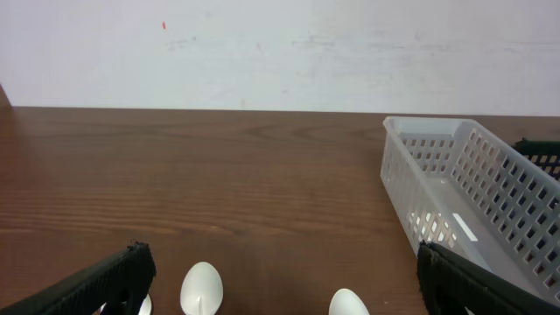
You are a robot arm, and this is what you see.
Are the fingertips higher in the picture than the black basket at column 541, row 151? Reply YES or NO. NO
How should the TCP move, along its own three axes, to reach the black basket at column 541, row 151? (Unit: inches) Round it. Right: 13 inches, then down: 3 inches, then forward: 10 inches
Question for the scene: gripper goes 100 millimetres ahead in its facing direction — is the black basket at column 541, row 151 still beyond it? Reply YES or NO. YES
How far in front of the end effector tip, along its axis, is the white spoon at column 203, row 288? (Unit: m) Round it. 0.11 metres
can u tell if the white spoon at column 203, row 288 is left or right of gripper Left
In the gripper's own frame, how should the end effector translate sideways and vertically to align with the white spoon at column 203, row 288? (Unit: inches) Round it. Left: 3 inches, then down: 6 inches
